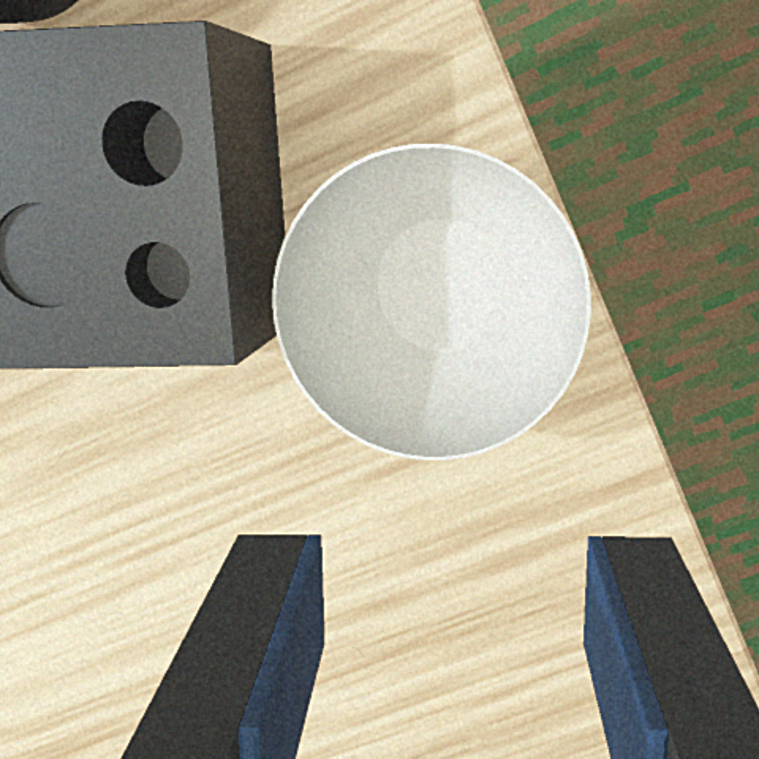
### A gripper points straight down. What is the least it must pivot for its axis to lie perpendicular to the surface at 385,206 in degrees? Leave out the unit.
48

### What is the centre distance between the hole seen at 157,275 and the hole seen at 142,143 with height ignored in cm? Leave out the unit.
4.3

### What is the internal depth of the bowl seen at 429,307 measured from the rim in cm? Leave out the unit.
5.4

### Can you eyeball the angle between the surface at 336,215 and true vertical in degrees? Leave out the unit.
27

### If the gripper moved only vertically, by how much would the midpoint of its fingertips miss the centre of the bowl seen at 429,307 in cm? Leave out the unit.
2.9

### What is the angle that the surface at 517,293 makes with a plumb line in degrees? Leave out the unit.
50

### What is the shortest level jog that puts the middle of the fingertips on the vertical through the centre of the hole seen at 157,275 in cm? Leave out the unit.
11.9

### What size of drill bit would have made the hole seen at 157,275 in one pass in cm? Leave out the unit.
2.2

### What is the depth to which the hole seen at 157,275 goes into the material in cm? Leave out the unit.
1.9

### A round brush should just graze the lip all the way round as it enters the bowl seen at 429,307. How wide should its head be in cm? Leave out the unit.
11.0

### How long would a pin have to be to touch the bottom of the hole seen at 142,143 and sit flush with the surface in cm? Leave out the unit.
3.6

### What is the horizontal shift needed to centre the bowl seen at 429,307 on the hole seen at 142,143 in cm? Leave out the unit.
10.8

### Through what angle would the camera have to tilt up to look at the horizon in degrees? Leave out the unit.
74

